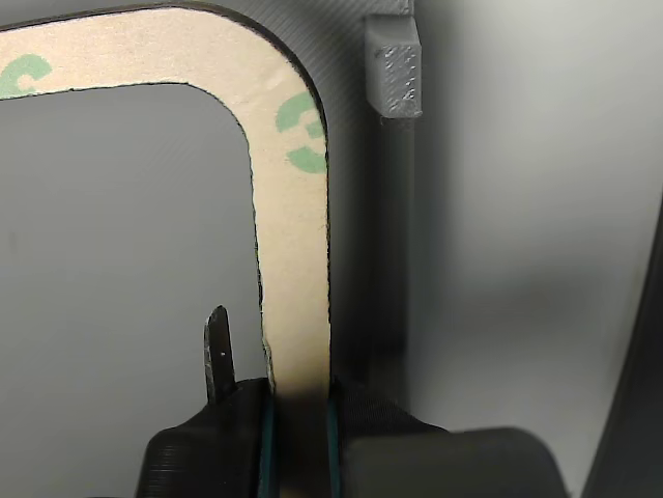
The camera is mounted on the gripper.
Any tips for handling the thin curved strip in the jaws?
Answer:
Grip it gently and support its free length so it doesn't bend or twist.
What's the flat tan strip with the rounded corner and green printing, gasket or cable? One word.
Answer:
Gasket
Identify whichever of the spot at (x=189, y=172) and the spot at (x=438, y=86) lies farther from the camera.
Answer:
The spot at (x=438, y=86).
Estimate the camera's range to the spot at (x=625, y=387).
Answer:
23.0 cm.
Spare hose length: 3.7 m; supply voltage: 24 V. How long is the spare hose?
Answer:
3.7 m
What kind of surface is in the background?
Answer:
Smooth, plain grey surfaces
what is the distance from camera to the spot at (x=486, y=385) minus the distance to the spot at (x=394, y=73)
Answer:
12.1 cm.
